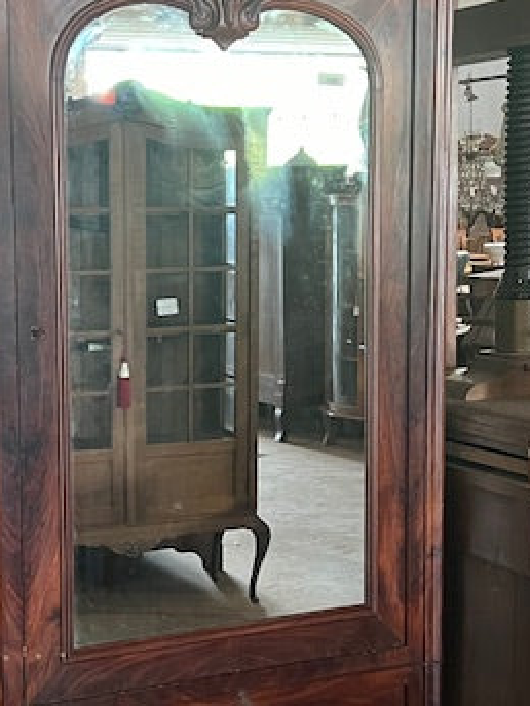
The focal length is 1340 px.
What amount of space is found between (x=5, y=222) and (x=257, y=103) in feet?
1.83

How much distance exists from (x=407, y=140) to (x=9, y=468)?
996 mm

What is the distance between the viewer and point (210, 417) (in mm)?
2592

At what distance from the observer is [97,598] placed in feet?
7.97

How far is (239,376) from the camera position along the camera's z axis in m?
2.61

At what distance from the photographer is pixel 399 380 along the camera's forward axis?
2675 mm

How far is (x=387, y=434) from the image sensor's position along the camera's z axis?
2.68 meters

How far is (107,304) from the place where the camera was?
2.42 metres

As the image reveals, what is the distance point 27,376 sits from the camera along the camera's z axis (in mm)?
2308

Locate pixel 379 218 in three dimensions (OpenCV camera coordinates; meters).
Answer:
(0.22, -0.26, 2.61)

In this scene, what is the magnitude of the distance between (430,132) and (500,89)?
10.1 m

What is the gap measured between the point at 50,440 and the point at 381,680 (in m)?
0.88

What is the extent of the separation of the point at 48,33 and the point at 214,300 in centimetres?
59

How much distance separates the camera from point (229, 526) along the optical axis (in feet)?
8.51

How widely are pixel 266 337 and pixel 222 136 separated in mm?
402

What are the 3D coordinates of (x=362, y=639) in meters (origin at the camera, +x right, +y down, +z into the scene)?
(0.20, 0.58, 2.69)

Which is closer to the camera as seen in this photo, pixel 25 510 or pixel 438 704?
pixel 25 510

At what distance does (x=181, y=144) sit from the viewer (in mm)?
2477

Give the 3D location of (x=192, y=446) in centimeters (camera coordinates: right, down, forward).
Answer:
(-14, 18, 258)
